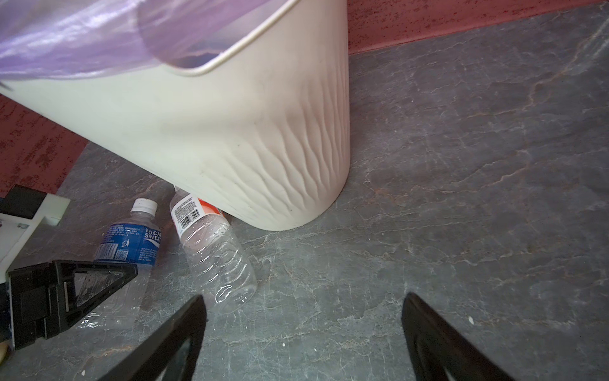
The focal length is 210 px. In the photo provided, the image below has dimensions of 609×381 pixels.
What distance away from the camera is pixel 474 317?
8.57 inches

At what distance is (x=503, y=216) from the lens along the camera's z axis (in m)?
0.248

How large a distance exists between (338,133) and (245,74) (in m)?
0.128

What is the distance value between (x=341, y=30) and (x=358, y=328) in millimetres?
271

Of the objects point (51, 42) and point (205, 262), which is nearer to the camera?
point (51, 42)

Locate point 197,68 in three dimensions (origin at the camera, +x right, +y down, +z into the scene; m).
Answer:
(-0.046, -0.049, 0.095)

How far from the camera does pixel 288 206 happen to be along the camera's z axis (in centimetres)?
24.2

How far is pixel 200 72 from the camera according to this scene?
96 mm

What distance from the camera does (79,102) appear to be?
95 millimetres

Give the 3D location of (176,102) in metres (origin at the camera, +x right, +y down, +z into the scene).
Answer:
(-0.060, -0.037, 0.103)

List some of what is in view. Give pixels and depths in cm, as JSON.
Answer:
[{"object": "blue-labelled bottle", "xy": [132, 243], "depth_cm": 29.0}]

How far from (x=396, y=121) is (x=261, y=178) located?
26.3 cm

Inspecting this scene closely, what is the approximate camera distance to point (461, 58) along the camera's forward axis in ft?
1.183

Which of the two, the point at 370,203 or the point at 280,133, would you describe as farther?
the point at 370,203

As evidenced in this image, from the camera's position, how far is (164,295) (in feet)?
1.069

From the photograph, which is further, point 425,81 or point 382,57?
point 382,57

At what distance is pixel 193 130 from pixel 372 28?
1.467 ft

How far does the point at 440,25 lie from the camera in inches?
16.10
